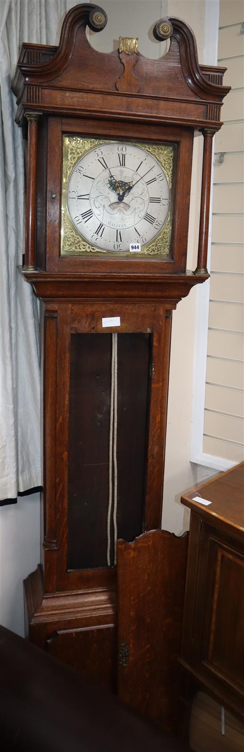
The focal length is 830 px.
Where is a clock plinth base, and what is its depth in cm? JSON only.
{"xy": [73, 627], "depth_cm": 258.6}
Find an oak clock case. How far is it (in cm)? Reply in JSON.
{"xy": [107, 304], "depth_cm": 240.1}
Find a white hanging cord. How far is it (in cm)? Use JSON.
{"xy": [115, 438], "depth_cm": 259.5}
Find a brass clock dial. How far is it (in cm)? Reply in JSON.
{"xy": [117, 197], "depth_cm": 232.0}
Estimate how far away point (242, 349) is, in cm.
288.6
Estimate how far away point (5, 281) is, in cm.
262.7
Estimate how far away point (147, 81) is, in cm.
225.8
